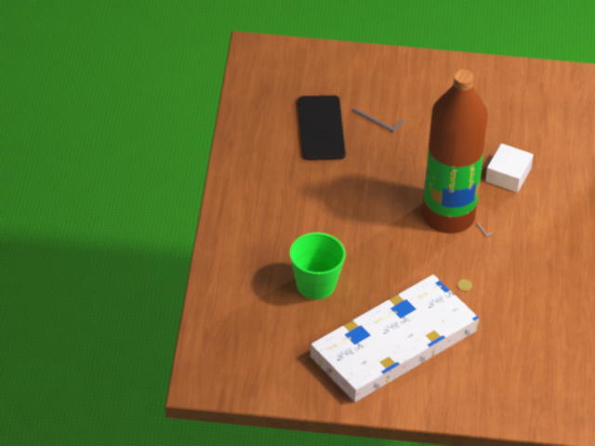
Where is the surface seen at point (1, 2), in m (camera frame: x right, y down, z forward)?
(-0.692, -0.516, 5.619)

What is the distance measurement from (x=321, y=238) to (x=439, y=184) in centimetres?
21.0

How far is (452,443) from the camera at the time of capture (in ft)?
11.953

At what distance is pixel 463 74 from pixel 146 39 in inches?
76.52

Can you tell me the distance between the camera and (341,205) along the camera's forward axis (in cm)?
394.2

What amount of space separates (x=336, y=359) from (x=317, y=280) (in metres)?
0.143

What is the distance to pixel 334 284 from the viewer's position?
379.1 cm

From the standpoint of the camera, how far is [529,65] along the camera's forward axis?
13.721 ft

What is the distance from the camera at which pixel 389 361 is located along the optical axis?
3679mm

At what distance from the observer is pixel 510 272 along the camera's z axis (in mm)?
3853

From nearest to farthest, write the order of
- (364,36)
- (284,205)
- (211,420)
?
1. (211,420)
2. (284,205)
3. (364,36)

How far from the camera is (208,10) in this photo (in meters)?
5.621

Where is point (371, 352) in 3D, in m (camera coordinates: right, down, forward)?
(0.113, 0.199, 3.691)

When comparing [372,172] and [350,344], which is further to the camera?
[372,172]

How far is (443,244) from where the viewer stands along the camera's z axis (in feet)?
12.761

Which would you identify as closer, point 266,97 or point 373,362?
point 373,362

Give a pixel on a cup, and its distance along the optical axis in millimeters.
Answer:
(317, 264), 3831 millimeters

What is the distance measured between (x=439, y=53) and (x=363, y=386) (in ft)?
2.576

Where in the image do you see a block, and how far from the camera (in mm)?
[509, 167], 3962 mm
